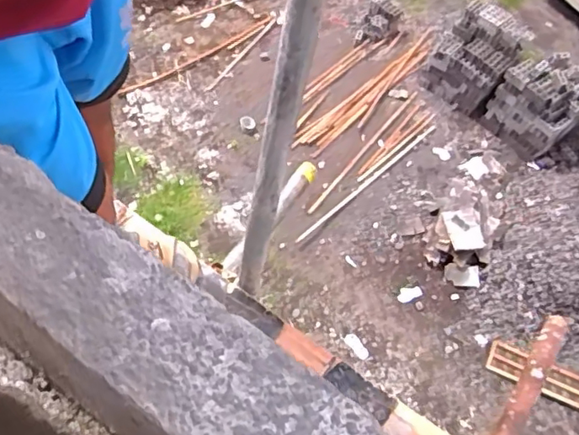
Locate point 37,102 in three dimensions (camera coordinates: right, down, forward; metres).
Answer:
(-0.249, -0.114, 0.552)

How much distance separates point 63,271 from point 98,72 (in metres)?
0.376

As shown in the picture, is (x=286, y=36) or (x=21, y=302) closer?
(x=21, y=302)

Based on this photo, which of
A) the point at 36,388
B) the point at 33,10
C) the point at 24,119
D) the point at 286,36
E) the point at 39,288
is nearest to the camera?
the point at 39,288

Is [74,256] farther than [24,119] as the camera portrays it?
No

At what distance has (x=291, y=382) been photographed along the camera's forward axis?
0.388 metres

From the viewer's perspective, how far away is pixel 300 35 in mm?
726

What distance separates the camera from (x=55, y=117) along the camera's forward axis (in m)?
0.582

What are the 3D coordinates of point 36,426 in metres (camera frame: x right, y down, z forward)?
(-0.287, 0.237, 0.622)

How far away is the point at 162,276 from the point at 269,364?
10.5cm

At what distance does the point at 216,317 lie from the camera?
0.411 meters

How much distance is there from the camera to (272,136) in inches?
34.03

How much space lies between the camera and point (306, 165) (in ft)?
4.659

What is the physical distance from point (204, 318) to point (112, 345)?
0.222 ft

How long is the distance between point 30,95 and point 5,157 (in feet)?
0.376

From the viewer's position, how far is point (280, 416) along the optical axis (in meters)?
0.377

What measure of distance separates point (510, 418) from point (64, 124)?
40.34 inches

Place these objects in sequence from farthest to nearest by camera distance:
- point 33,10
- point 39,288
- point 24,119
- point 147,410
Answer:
1. point 24,119
2. point 33,10
3. point 39,288
4. point 147,410

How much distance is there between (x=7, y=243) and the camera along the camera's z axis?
1.395ft

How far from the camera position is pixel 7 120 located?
519mm

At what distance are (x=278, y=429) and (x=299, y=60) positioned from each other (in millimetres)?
514

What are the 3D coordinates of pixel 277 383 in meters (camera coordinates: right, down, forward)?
(-0.009, 0.115, 0.388)

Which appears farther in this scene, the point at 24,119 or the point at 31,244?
the point at 24,119
